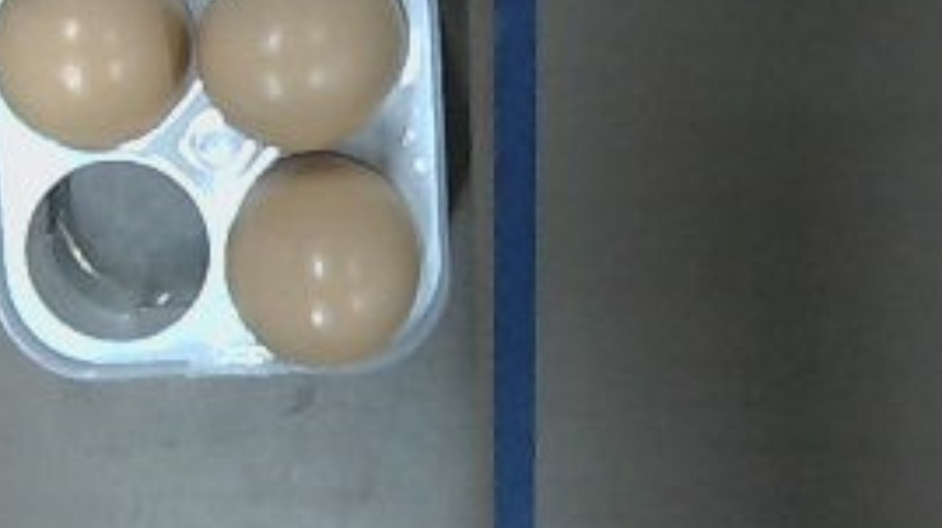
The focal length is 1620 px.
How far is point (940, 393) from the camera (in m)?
0.39
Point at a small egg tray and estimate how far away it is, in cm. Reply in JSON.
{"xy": [64, 312], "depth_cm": 36.1}
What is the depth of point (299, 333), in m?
0.33
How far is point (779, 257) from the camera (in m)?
0.38
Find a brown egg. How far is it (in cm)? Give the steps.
Pixel: (320, 260)
Endpoints: (322, 155), (322, 365)
Apparent size = 365 - 155 = 210 px
Real size ≈ 4.4 cm
Distance = focal length * real size / apparent size = 1620 * 4.4 / 210 = 33.9 cm
